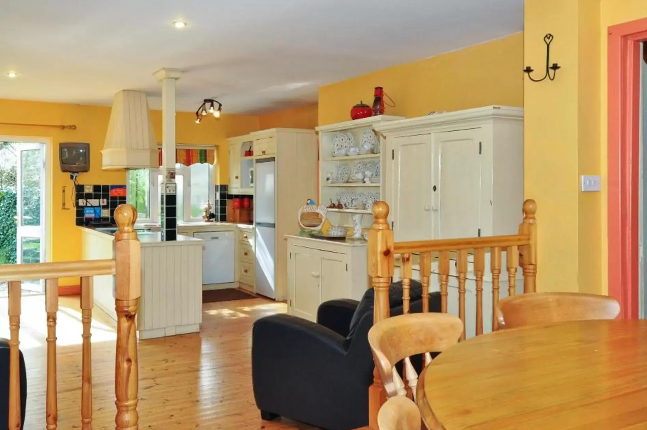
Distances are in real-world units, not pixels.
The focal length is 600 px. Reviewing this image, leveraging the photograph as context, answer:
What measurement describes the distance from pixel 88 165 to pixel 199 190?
66.4 inches

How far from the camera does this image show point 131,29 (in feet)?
13.7

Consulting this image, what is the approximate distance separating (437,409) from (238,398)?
2920 mm

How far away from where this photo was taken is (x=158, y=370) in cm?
441

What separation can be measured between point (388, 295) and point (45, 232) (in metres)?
6.07

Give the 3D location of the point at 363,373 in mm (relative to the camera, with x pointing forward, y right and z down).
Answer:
(3014, 196, 781)

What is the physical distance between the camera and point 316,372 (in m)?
3.17

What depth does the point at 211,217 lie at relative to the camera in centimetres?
864

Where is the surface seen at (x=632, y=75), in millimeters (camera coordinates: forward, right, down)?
(3316, 1699, -768)

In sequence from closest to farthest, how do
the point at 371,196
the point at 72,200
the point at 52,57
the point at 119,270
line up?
the point at 119,270, the point at 52,57, the point at 371,196, the point at 72,200

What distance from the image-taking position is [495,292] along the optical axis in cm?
308

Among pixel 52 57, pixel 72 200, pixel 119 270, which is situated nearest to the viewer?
pixel 119 270

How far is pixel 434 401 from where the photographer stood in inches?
47.4

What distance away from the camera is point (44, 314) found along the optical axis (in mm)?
6571

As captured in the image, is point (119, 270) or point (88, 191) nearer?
point (119, 270)

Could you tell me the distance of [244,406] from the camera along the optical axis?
147 inches

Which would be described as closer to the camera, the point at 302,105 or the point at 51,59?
the point at 51,59

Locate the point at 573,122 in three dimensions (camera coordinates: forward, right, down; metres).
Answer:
(3.24, 1.34, -0.50)

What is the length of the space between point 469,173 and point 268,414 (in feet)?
6.75

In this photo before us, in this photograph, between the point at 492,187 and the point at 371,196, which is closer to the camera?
the point at 492,187

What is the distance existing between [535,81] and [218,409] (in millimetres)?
2692

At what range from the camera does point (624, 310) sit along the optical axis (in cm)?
344

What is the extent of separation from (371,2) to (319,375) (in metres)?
2.22
